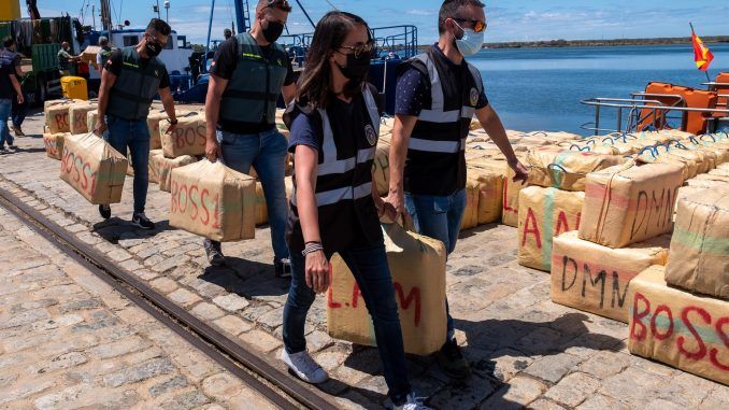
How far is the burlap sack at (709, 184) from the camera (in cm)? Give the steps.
Endpoints: (685, 181), (728, 184)
Physical size ≈ 35.4 cm
Size in the image = √((728 − 685)² + (184 − 181)²) = 43 px
Focal length ≈ 690 px
Depth = focal length × physical size / size in the image = 690 × 35.4 / 43 = 568.0 cm
